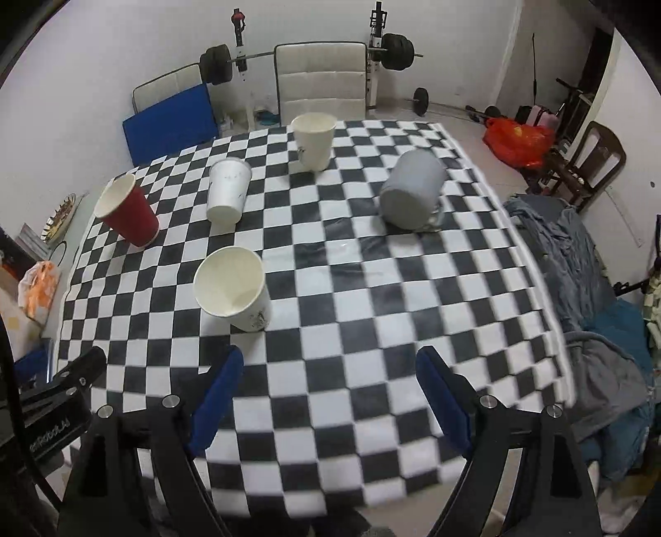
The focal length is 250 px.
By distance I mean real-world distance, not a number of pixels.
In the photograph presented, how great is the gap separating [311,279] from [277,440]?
203 mm

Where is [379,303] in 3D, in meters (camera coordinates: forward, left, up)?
(0.313, -0.063, -0.028)

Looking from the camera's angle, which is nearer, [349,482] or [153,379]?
[349,482]

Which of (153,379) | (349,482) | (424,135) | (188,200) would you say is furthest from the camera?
(424,135)

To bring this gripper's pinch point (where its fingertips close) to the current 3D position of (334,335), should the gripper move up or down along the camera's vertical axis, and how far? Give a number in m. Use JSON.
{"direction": "down", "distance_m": 0.027}

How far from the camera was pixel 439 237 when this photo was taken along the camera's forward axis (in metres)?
0.36

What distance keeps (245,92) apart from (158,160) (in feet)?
5.53

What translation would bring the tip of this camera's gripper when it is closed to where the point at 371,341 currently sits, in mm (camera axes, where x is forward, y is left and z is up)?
(162, -49, -35)

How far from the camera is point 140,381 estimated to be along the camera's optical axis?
0.26 meters

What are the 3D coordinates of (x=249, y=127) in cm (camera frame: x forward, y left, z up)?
(176.7, 65.7, 127.6)

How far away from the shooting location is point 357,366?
0.28 meters

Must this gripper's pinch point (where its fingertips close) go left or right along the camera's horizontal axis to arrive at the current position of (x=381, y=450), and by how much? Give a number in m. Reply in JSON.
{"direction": "right", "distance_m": 0.057}

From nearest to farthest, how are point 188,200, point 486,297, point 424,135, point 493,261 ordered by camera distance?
point 486,297, point 493,261, point 188,200, point 424,135

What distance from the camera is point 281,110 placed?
981mm

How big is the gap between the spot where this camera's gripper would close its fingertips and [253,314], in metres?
0.14

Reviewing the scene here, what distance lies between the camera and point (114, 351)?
0.27 metres

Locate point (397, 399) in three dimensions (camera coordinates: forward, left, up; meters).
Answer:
(0.258, -0.077, -0.134)

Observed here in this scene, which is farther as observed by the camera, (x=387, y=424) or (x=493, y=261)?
(x=493, y=261)

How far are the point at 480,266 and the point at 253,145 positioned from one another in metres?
0.50

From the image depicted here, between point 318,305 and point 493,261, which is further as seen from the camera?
point 493,261

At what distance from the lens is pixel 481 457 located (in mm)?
52

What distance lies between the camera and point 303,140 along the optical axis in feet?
1.20

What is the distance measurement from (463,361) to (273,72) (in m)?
2.31

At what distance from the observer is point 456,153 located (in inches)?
18.72

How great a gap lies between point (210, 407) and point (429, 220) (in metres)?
0.36

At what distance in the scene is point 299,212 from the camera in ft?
1.25

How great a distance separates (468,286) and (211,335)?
352 millimetres
